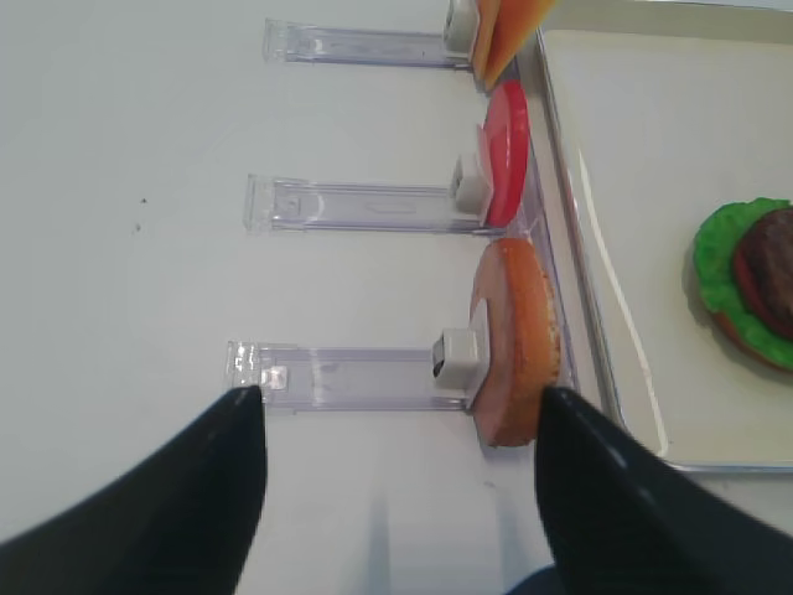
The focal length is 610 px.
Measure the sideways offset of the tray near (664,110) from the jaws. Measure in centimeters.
My estimate is 19.9 cm to the right.
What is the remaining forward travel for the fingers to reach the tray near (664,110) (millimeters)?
Around 357 mm to go.
